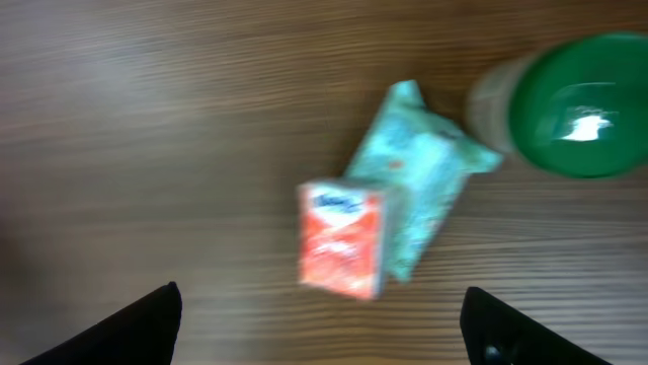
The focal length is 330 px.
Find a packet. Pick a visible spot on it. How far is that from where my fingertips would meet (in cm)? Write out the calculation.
Where the fingertips would meet: at (320, 302), depth ≈ 9.5 cm
Packet: at (417, 155), depth ≈ 20.9 cm
Ahead = object depth - fingertip depth = 20.9 - 9.5 = 11.4 cm
Right of the fingertips ≈ 6.2 cm
Down from the fingertips ≈ -5.2 cm
Distance = sqrt(ahead^2 + right^2 + down^2) = sqrt(11.4^2 + 6.2^2 + (-5.2)^2) = 14.0 cm
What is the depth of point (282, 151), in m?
0.254
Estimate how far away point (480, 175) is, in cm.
24.2
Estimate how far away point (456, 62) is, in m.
0.226
